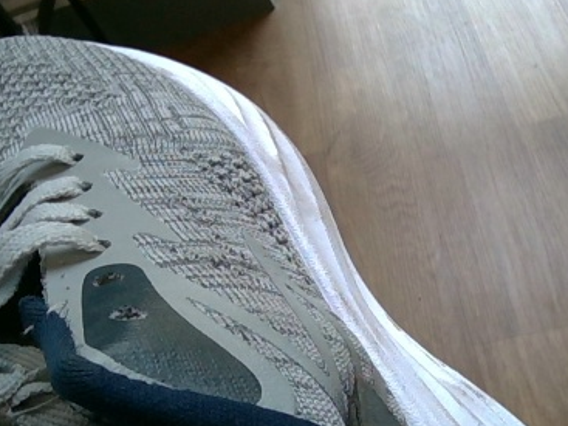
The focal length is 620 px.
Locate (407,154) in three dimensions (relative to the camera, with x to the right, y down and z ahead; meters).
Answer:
(0.149, -0.070, 0.747)

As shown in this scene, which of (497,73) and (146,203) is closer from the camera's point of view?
(146,203)

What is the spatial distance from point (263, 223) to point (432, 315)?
0.516 m

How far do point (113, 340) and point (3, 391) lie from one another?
0.025 meters

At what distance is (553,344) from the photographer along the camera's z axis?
564 mm

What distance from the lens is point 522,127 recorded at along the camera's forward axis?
72.3 cm

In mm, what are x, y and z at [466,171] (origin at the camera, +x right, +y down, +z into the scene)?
(208, -47, 707)

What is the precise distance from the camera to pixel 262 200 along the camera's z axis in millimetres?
141

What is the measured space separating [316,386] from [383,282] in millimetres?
583

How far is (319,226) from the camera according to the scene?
0.559 ft

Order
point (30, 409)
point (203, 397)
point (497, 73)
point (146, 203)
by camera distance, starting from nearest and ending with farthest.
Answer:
1. point (203, 397)
2. point (30, 409)
3. point (146, 203)
4. point (497, 73)

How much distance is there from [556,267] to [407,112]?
0.911 ft

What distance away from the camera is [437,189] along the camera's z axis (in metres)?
0.704

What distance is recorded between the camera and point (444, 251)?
2.146ft

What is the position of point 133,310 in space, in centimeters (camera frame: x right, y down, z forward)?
(-2.2, 1.4, 9.0)

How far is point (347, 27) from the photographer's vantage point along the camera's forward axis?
928 millimetres

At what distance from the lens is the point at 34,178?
13.9cm

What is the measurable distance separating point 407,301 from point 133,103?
20.26 inches

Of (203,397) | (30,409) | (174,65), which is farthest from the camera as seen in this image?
(174,65)

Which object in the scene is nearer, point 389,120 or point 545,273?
point 545,273

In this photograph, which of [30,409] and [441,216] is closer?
[30,409]

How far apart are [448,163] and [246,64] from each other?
37.3 cm

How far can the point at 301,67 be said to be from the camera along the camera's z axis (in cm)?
90.2
